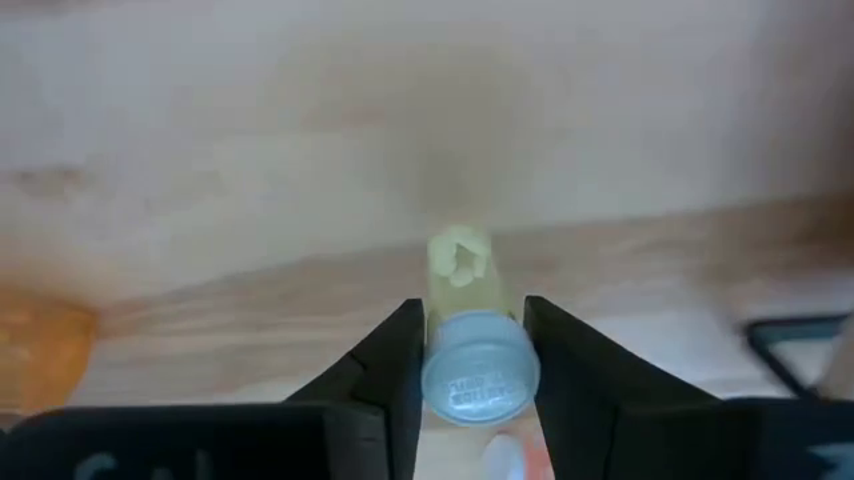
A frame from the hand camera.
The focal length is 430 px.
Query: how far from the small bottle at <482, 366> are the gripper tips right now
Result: 2.5 cm.
